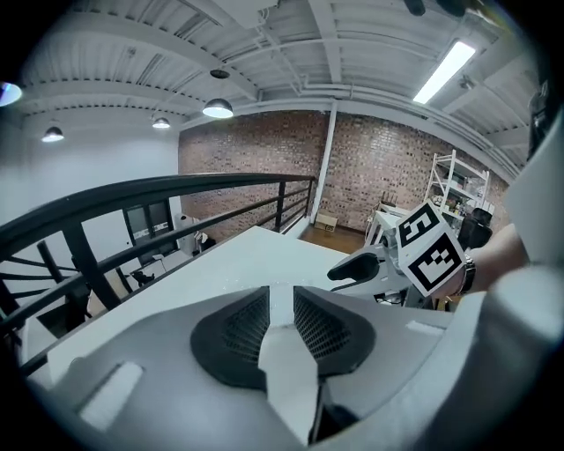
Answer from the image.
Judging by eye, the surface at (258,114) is 9.0 feet from the camera.
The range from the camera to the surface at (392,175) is 6.5 feet.
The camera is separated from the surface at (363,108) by 5.9 feet.
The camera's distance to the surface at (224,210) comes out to 13.5 feet.
